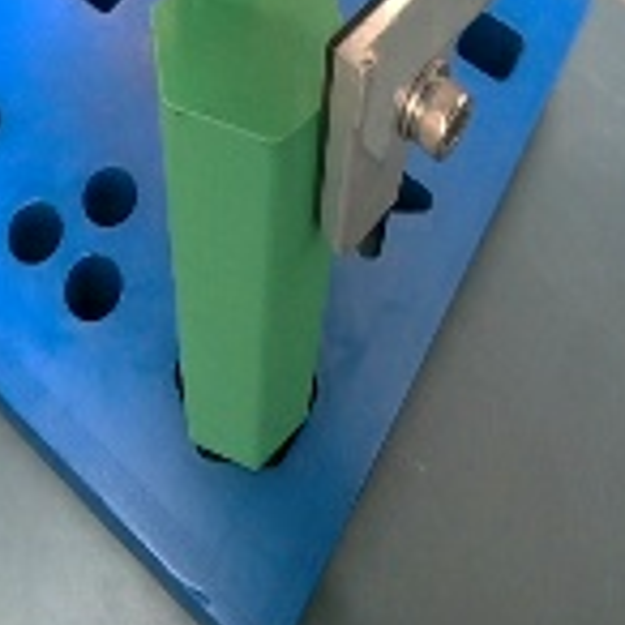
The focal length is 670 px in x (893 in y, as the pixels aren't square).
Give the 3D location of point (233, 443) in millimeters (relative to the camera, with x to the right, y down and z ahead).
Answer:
(-22, 26, 180)

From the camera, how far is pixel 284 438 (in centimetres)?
19.0

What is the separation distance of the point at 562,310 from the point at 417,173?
0.285ft

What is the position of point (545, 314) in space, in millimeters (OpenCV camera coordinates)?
(94, 0, 280)

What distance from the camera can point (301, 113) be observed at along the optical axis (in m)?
0.112

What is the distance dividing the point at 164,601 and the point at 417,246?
0.410 feet

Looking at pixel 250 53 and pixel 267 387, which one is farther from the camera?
pixel 267 387

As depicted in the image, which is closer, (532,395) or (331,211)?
(331,211)

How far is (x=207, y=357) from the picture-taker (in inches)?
6.24

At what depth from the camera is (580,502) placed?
10.04 inches

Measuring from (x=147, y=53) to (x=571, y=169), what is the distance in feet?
0.620

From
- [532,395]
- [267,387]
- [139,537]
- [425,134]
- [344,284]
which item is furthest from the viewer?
[532,395]

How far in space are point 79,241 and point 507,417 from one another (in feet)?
0.542

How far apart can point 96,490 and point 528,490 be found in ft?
0.510

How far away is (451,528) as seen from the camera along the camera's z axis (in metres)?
0.247

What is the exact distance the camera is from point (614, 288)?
0.288m

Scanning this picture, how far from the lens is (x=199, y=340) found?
0.510 ft

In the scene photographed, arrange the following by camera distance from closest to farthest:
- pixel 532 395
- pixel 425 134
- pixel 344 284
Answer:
pixel 425 134, pixel 344 284, pixel 532 395

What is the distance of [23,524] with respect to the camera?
23.1 centimetres

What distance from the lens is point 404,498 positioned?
9.80 inches

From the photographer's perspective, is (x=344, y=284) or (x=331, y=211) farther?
(x=344, y=284)

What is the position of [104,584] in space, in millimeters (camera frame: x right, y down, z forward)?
(-72, 70, 228)

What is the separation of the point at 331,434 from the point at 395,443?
60mm
